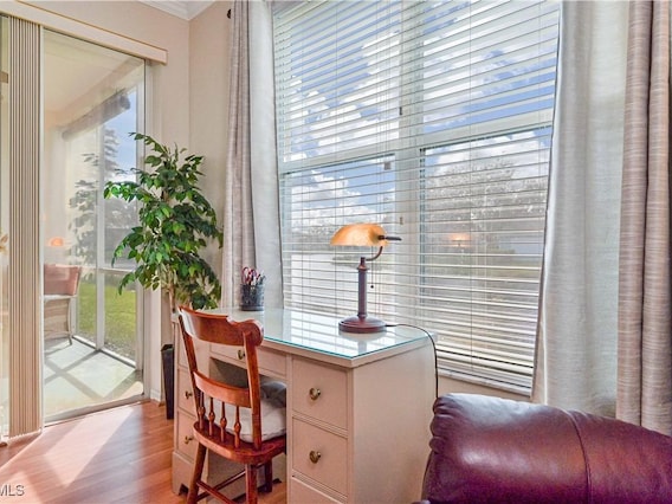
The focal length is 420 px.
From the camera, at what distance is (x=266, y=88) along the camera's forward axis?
232 cm

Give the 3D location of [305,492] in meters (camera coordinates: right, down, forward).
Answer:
(-0.10, 0.76, 1.33)

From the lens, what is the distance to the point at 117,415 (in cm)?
263

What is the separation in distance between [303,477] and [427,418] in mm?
488

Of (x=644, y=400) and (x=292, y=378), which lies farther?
(x=292, y=378)

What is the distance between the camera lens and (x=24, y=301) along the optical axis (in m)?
2.32

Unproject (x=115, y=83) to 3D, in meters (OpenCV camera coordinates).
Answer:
(-1.49, -1.14, 2.79)

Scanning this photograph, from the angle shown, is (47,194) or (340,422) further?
(47,194)

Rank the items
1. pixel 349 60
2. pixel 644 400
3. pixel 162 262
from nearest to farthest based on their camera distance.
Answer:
pixel 644 400, pixel 349 60, pixel 162 262

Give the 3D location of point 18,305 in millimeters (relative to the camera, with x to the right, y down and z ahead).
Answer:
(-1788, 303, 2300)

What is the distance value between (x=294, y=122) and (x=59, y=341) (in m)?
1.98

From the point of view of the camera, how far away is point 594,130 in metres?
1.27

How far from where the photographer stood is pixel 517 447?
2.89 ft

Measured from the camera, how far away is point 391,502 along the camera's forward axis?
1345 mm

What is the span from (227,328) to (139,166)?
207 cm

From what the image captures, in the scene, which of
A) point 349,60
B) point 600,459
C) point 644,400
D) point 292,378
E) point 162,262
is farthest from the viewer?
point 162,262

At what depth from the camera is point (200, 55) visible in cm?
294

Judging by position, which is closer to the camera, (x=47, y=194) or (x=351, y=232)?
(x=351, y=232)

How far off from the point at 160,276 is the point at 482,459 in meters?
2.18

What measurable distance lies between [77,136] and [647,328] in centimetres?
301

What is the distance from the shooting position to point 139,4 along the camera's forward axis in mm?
2771

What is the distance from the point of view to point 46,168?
8.11 feet

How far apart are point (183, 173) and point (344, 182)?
1153mm
